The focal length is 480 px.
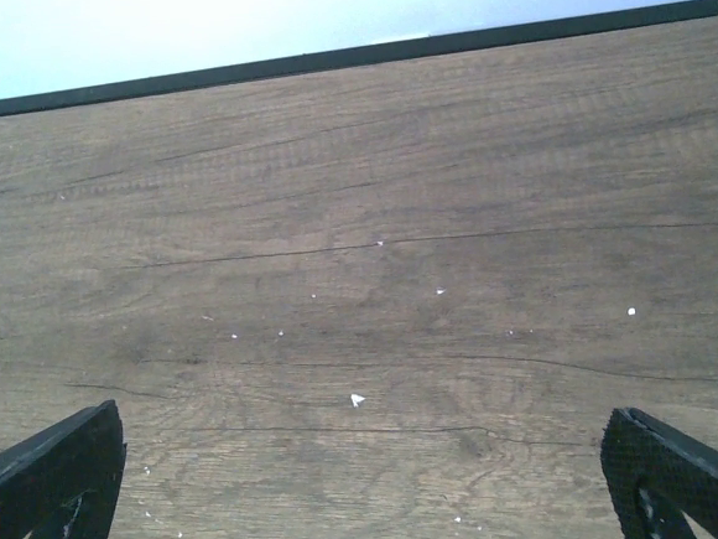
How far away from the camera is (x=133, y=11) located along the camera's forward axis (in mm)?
403

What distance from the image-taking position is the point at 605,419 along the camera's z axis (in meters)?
0.086

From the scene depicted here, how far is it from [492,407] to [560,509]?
62mm

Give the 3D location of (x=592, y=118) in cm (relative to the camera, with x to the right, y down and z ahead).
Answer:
(16.8, -10.9, 34.2)

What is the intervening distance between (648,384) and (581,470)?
2.45 inches

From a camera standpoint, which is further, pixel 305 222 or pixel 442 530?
pixel 305 222

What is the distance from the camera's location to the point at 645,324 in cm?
28.2

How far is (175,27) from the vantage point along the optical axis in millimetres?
419

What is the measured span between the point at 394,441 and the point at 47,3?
440mm

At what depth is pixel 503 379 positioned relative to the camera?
0.939 ft

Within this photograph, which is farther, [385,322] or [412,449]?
[385,322]

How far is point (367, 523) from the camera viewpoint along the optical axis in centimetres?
27.1

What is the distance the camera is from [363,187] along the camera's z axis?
1.167 feet

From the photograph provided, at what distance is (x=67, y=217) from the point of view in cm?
39.9

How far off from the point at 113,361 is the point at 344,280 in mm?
173

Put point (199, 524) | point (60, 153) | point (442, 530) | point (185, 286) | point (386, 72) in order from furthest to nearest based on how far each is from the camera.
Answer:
point (60, 153)
point (386, 72)
point (185, 286)
point (199, 524)
point (442, 530)

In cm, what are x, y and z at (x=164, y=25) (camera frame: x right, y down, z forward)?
(-17.0, -21.2, 41.6)

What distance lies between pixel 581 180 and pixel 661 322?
0.348 ft

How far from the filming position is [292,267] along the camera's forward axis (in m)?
0.341

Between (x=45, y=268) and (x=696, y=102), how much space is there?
1.648 feet

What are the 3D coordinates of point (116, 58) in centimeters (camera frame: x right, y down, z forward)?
(-22.8, -19.8, 45.1)

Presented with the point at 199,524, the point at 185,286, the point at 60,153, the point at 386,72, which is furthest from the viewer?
the point at 60,153

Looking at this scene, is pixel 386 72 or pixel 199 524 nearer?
pixel 199 524
